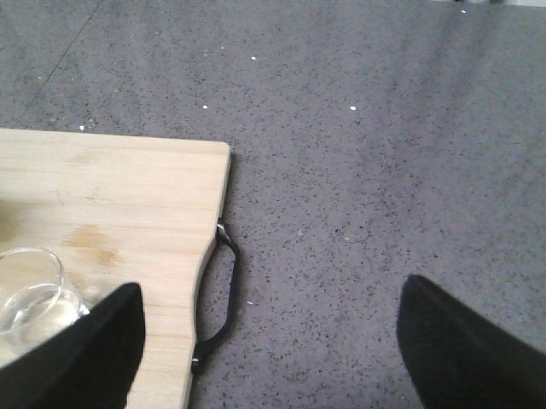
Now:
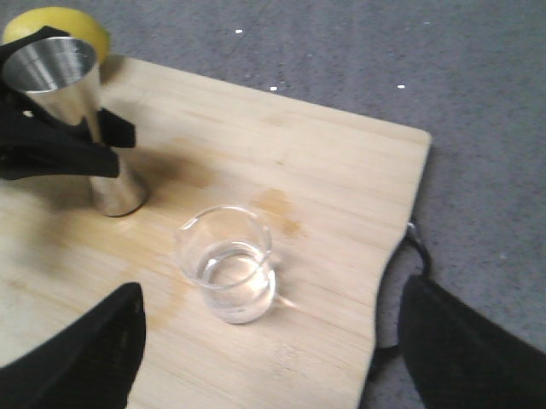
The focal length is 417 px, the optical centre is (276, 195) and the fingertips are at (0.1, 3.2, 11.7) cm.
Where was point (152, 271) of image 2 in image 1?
out of view
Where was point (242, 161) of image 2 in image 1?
[51, 205]
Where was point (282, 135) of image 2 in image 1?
[91, 171]
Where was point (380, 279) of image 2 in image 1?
[197, 281]
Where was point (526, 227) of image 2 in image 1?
[315, 205]
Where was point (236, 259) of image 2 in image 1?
[46, 302]
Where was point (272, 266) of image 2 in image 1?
[86, 298]
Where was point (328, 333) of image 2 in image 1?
[152, 344]
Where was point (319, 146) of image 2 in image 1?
[129, 174]
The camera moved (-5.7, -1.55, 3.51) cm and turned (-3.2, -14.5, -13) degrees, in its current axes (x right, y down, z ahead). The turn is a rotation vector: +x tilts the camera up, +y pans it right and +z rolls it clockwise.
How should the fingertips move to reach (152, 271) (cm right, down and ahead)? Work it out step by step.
Same point in image 1: out of view, so can't triangulate
Estimated depth ~ 27.4 cm
Right of the camera = (x - centre x) * depth / focal length = (152 - 276) * 27.4 / 417 = -8.1 cm
Down from the camera = (y - centre y) * depth / focal length = (271 - 195) * 27.4 / 417 = 5.0 cm
From the fingertips = (right, down, depth) - fingertips = (-8.1, 5.0, 27.4) - (0.1, 3.2, 11.7) = (-8.2, 1.8, 15.7) cm
Between the fingers? no
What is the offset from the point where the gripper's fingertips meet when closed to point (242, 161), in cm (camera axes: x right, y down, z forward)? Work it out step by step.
Same point in image 1: (51, 205)
Lens distortion: small
Without the rotation = (51, 205) rotated by (3.2, 14.5, 13) degrees = (178, 147)
Parallax in x = 178 - 242 = -64 px
Pixels from centre = 178 - 276 = -98 px
Depth = (focal length * move right - pixels from centre * move ahead) / parallax = (417 * (-5.7) - (-98) * 3.51) / (-64) = (-2376.9 - (-343.98)) / (-64) = -2032.92 / (-64) = 31.8 cm
Right of the camera = (x - centre x) * depth / focal length = (242 - 276) * 31.8 / 417 = -2.6 cm
Down from the camera = (y - centre y) * depth / focal length = (161 - 195) * 31.8 / 417 = -2.6 cm
From the fingertips = (right, down, depth) - fingertips = (-2.6, -2.6, 31.8) - (0.1, 3.2, 11.7) = (-2.7, -5.8, 20.1) cm
Between the fingers? no
